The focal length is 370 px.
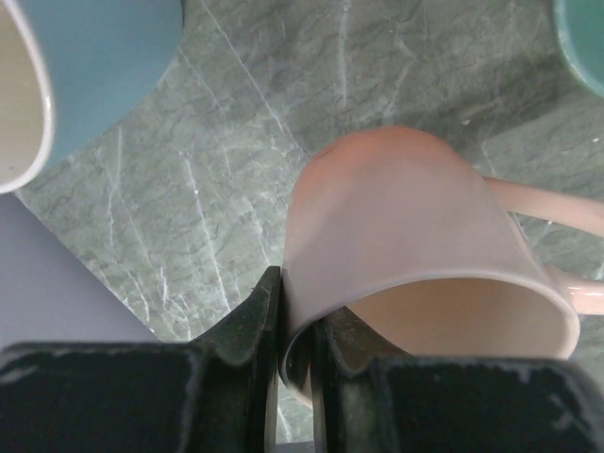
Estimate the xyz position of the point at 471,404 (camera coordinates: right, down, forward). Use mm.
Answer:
(14, 15, 31)

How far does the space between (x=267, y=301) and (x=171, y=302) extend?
0.208 metres

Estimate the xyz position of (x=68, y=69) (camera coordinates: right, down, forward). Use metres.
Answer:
(-0.057, -0.039, 0.090)

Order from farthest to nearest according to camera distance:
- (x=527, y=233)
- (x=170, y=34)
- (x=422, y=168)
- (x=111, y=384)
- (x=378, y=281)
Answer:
(x=527, y=233) → (x=170, y=34) → (x=422, y=168) → (x=378, y=281) → (x=111, y=384)

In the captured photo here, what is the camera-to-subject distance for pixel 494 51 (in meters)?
0.155

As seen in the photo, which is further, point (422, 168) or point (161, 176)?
point (161, 176)

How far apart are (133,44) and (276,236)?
0.445 feet

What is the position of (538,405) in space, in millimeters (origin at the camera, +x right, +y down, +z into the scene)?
(20, 15, 31)

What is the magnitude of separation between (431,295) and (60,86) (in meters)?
0.153

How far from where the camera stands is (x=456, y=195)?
109mm

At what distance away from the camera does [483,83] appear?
16.3 centimetres

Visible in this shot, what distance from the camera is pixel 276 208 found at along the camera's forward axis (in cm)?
22.0

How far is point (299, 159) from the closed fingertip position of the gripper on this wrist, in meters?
0.075

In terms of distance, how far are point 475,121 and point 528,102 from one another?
0.023 meters

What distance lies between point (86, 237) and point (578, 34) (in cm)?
28.4

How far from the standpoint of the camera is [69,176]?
231 millimetres

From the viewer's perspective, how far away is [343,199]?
0.385 ft

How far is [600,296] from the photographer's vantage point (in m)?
0.109

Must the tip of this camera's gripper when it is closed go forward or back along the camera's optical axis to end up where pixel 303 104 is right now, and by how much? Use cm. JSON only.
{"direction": "forward", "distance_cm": 3.2}

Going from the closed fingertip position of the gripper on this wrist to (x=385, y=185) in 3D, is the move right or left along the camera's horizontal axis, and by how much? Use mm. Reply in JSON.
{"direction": "right", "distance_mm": 25}

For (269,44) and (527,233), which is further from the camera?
(527,233)

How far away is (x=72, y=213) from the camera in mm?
249

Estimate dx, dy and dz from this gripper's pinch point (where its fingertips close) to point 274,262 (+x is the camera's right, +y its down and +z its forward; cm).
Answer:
(-1.9, 0.4, 9.6)

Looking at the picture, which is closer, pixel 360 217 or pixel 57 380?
pixel 57 380

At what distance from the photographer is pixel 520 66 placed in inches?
6.19

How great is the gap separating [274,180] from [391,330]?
102 mm

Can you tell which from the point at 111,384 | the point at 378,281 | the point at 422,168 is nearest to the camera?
the point at 111,384
